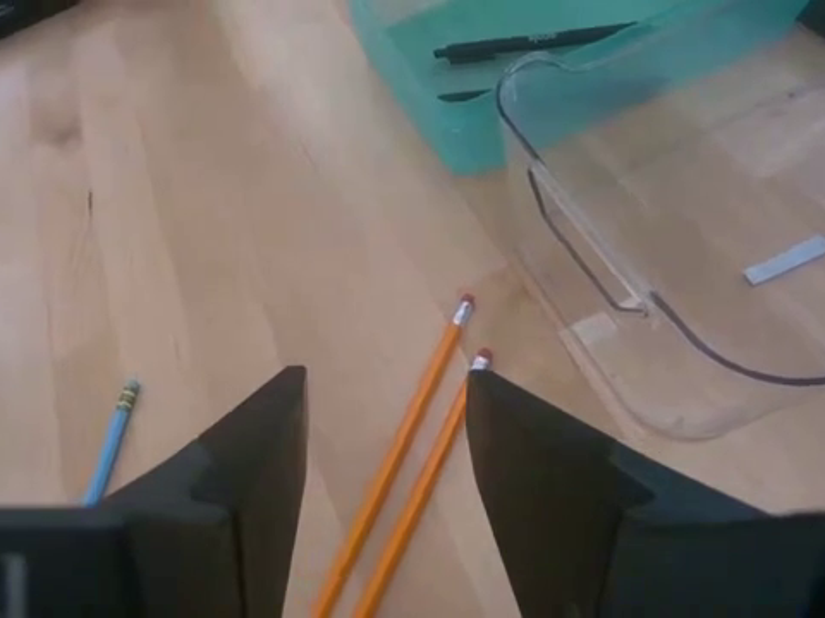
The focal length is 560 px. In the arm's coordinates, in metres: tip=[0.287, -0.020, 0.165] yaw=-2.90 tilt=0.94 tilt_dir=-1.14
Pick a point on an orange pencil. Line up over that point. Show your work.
Orange pencil: pixel (432, 378)
Going straight down, the gripper lands at: (458, 545)
Error right in the picture: about -0.004 m
Error up in the picture: about 0.080 m
Picture right, in the arm's axes = (cos(yaw), sin(yaw)) = (cos(-2.90), sin(-2.90)) = (-0.971, -0.239)
Picture up, in the arm's axes = (-sin(yaw), cos(yaw)) = (0.239, -0.971)
Move = error right * picture right + error up * picture up = -0.004 * (-0.971, -0.239) + 0.080 * (0.239, -0.971) = (0.023, -0.077) m
Goal = tip + move = (0.287, -0.020) + (0.023, -0.077) = (0.310, -0.097) m
Distance to move = sqrt(0.023^2 + (-0.077)^2) = 0.080 m
Lined up before the move (within 0.02 m)? 0.080 >= 0.02, so no
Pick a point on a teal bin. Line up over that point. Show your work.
Teal bin: pixel (404, 26)
Going straight down, the gripper lands at: (458, 545)
Error right in the picture: about 0.002 m
Error up in the picture: about 0.373 m
Picture right, in the arm's axes = (cos(yaw), sin(yaw)) = (cos(-2.90), sin(-2.90)) = (-0.971, -0.239)
Picture up, in the arm's axes = (-sin(yaw), cos(yaw)) = (0.239, -0.971)
Move = error right * picture right + error up * picture up = 0.002 * (-0.971, -0.239) + 0.373 * (0.239, -0.971) = (0.087, -0.363) m
Goal = tip + move = (0.287, -0.020) + (0.087, -0.363) = (0.374, -0.383) m
Distance to move = sqrt(0.087^2 + (-0.363)^2) = 0.373 m
Lined up before the move (within 0.02 m)? 0.373 >= 0.02, so no
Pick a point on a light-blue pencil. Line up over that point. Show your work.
Light-blue pencil: pixel (129, 392)
Going straight down, the gripper lands at: (458, 545)
Error right in the picture: about -0.179 m
Error up in the picture: about 0.089 m
Picture right, in the arm's axes = (cos(yaw), sin(yaw)) = (cos(-2.90), sin(-2.90)) = (-0.971, -0.239)
Picture up, in the arm's axes = (-sin(yaw), cos(yaw)) = (0.239, -0.971)
Move = error right * picture right + error up * picture up = -0.179 * (-0.971, -0.239) + 0.089 * (0.239, -0.971) = (0.195, -0.044) m
Goal = tip + move = (0.287, -0.020) + (0.195, -0.044) = (0.482, -0.064) m
Distance to move = sqrt(0.195^2 + (-0.044)^2) = 0.200 m
Lined up before the move (within 0.02 m)? 0.200 >= 0.02, so no
